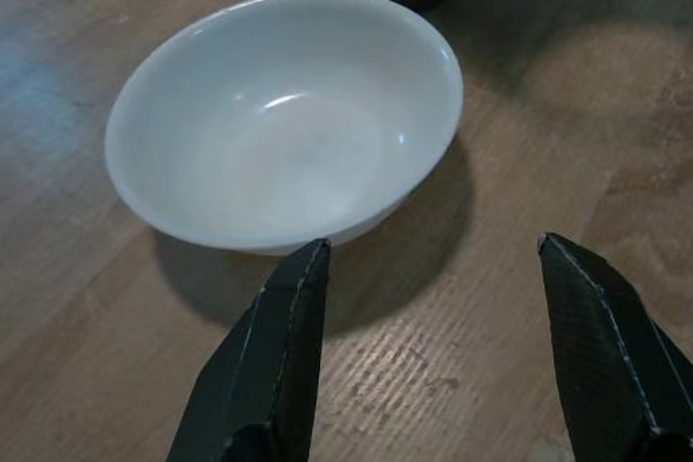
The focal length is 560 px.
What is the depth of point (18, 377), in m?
0.228
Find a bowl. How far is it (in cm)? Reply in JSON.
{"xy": [285, 120], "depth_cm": 28.5}
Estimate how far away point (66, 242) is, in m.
0.263
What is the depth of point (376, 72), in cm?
28.3
